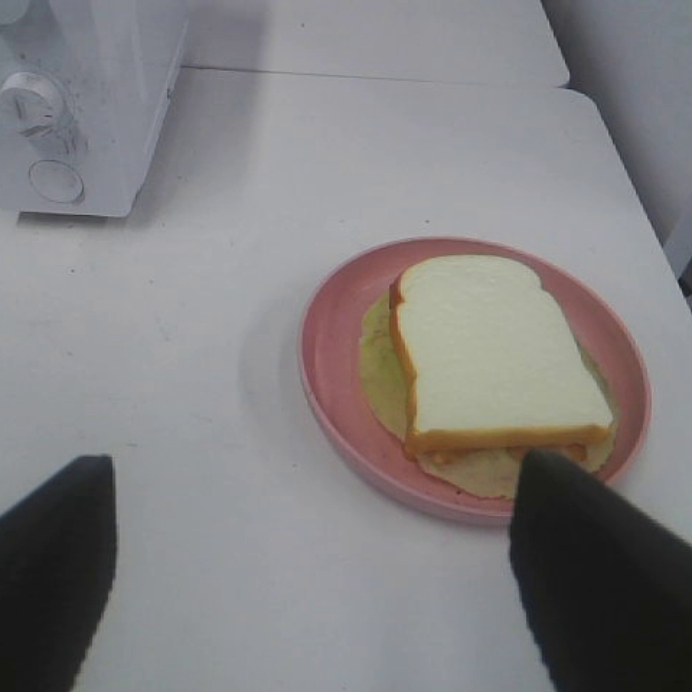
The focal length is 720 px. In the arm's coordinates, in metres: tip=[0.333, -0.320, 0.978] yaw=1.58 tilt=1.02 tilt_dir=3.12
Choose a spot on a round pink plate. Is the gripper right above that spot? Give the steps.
Round pink plate: at (338, 378)
Spot straight below the gripper: below the image
Error right in the image ≈ 0.035 m
Error up in the image ≈ 0.192 m
Image right, in the arm's axes = (cos(yaw), sin(yaw)) = (cos(1.58), sin(1.58)) = (-0.009, 1.000)
Image up, in the arm's axes = (-sin(yaw), cos(yaw)) = (-1.000, -0.009)
Move = error right × image right + error up × image up = 0.035 × (-0.009, 1.000) + 0.192 × (-1.000, -0.009) = (-0.192, 0.033) m
Target = tip + move = (0.333, -0.320) + (-0.192, 0.033) = (0.141, -0.287) m
Distance to move = √((-0.192)² + 0.033²) = 0.195 m
Lined up (within 0.02 m)? 0.195 ≥ 0.02, so no
